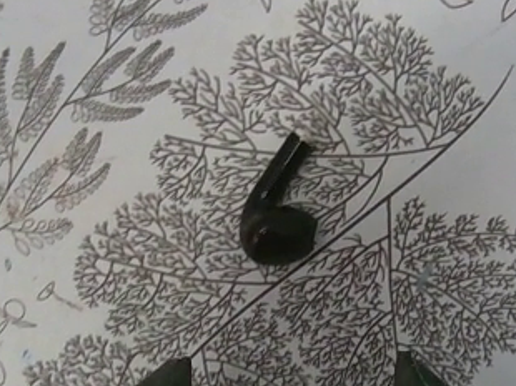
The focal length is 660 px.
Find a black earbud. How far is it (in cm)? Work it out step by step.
Pixel: (277, 235)
Opposite edges: (278, 152), (278, 265)
Span in the image = 265 - 152 = 113 px
True span ~ 2.6 cm
Distance = focal length * true span / span in the image = 660 * 2.6 / 113 = 15.2 cm
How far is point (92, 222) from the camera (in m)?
0.164
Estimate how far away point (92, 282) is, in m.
0.169
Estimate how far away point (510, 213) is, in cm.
15.4
